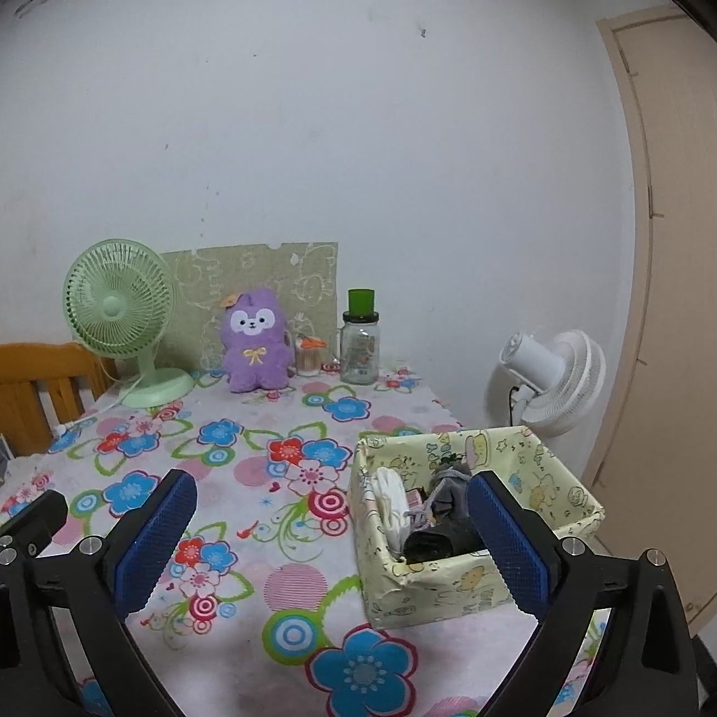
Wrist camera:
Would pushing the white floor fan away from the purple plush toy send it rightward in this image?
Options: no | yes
yes

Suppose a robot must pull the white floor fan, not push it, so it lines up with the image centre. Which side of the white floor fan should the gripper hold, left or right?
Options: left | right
left

